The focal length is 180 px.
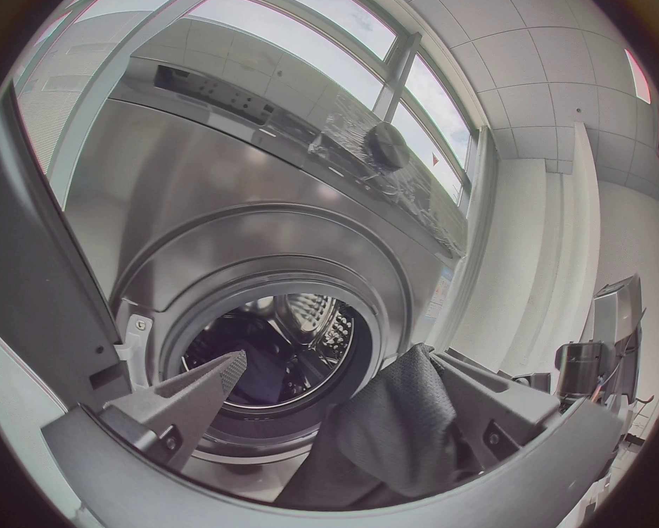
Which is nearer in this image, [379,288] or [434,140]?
[379,288]

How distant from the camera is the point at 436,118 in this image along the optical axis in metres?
1.283

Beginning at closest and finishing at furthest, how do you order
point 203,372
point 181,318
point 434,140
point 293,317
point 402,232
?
point 203,372
point 181,318
point 402,232
point 293,317
point 434,140

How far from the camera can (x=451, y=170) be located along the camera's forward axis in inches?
61.95

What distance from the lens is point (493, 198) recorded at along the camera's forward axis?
5.714 ft

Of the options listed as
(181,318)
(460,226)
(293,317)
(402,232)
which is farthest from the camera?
(293,317)

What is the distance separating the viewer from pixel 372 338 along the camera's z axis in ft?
0.870

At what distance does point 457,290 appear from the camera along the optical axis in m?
1.593

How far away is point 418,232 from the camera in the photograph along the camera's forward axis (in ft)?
0.819

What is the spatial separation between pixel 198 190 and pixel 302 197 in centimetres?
9.1

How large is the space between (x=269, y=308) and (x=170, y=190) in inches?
16.08

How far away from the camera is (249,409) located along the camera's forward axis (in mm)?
277

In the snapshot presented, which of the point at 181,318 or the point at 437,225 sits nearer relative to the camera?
the point at 181,318

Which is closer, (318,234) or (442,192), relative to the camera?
(318,234)

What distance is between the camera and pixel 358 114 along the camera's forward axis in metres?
0.168

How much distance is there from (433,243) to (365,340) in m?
0.195

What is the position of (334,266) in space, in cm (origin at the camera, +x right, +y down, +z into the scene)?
(0.6, 0.3, 21.2)

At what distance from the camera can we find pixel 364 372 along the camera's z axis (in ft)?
0.949

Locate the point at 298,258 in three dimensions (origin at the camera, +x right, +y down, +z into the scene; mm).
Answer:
(-32, -5, 189)

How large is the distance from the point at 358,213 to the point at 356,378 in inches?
11.21

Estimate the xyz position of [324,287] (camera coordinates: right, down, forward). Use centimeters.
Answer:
(-0.6, 2.6, 20.2)

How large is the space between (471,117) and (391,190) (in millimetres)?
2725

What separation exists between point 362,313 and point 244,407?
29.5cm
